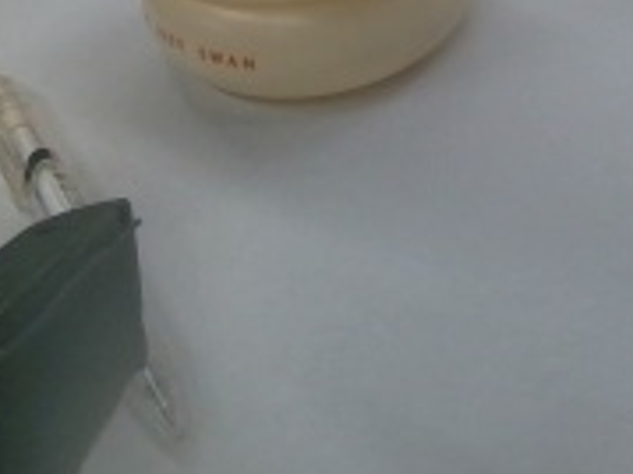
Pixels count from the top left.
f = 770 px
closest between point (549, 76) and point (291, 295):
Point (291, 295)
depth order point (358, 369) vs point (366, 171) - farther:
Point (366, 171)
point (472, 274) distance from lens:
172 mm
